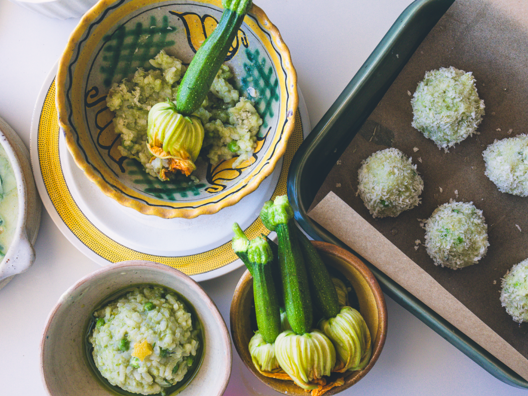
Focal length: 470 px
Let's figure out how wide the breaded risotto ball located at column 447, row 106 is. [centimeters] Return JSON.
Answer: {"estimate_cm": 7.1}
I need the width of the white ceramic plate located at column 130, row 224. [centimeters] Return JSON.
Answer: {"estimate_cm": 22.4}
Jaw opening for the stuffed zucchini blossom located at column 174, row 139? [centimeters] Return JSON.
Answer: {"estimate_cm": 4.9}
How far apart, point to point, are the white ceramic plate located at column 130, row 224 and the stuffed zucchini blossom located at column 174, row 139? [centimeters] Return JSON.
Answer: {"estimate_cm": 10.5}
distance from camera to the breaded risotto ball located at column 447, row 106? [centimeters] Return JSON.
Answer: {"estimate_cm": 46.5}
